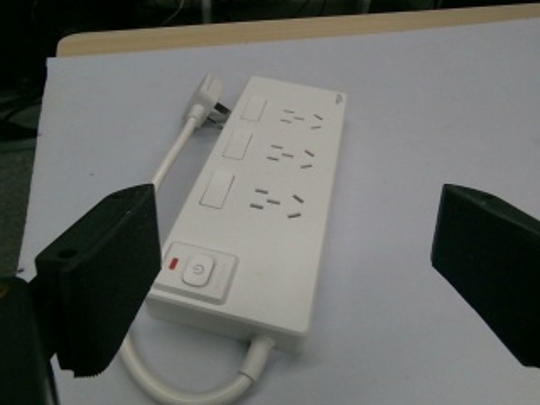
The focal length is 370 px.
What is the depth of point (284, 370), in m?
0.183
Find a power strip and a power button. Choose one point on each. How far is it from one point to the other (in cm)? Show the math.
Power strip: at (237, 279), depth ≈ 18.7 cm
Power button: at (199, 265), depth ≈ 18.8 cm
Offset across the image ≈ 2.0 cm
Depth offset = 18.8 - 18.7 = 0.1 cm
Straight-line distance = sqrt(offset across the image^2 + depth offset^2) = sqrt(2.0^2 + 0.1^2) = 2.0 cm
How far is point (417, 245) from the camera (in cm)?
23.9
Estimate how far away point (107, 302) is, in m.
0.072
